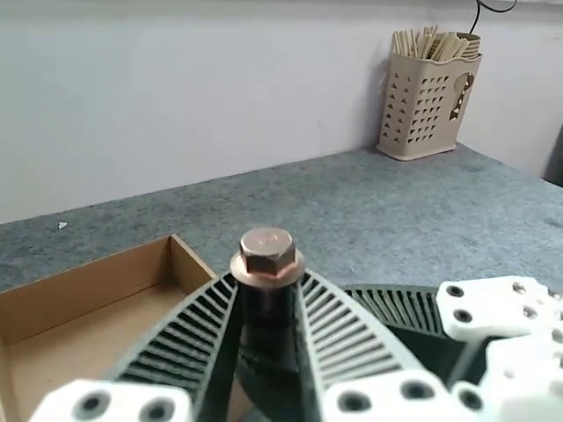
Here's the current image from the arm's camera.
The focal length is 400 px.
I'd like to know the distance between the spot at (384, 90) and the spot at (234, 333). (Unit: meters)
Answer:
0.615
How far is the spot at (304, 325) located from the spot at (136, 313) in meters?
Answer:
0.276
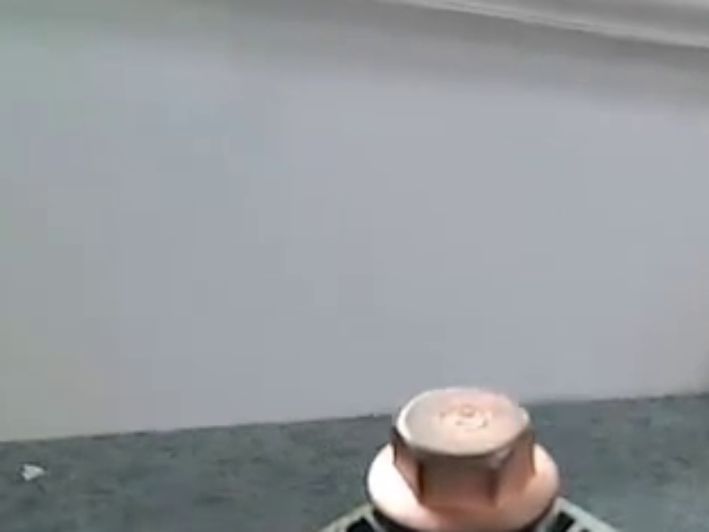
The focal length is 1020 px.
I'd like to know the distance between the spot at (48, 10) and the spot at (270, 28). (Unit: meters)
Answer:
0.094
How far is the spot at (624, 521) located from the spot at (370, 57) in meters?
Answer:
0.271
